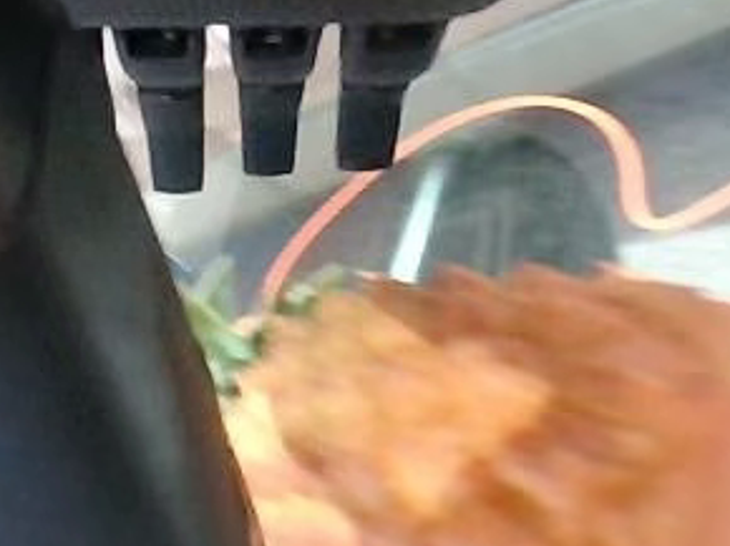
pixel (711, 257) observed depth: 0.252 metres
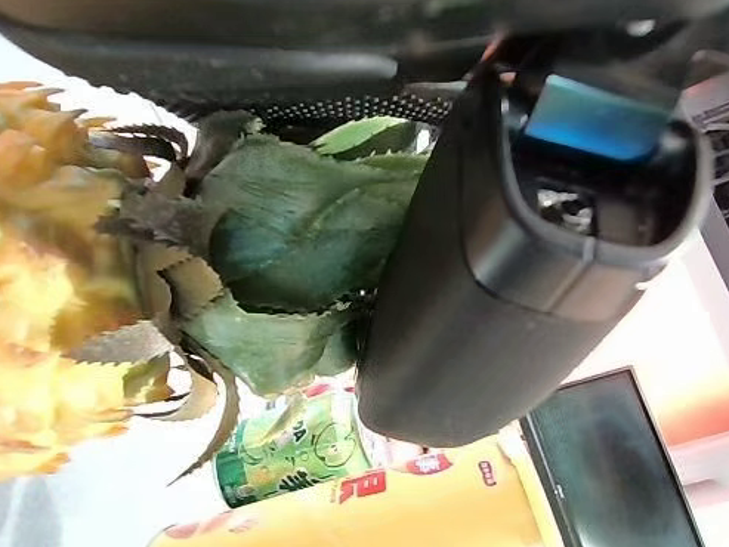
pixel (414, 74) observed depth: 0.061 metres
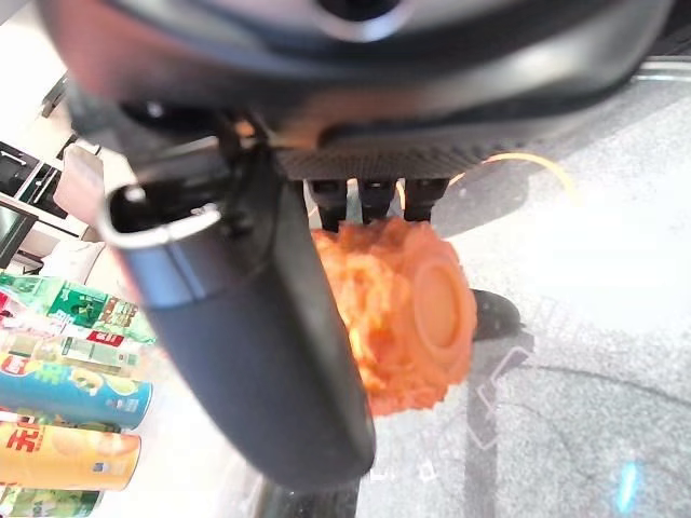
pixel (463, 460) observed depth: 0.169 metres
